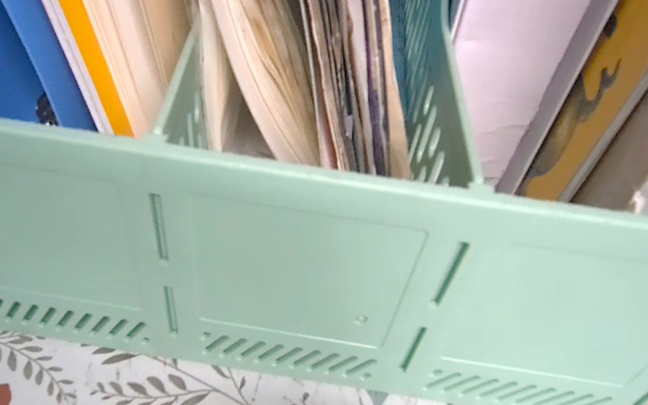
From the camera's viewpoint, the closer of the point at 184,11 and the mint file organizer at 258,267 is the mint file organizer at 258,267.
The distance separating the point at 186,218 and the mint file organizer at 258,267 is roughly 1.0 inches.
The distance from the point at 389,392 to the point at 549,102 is 4.5 inches.
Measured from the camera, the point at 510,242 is 5.2 inches away.
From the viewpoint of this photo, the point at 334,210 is 5.0 inches away.
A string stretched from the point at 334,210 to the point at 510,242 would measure 1.8 inches.
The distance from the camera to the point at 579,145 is 7.2 inches.
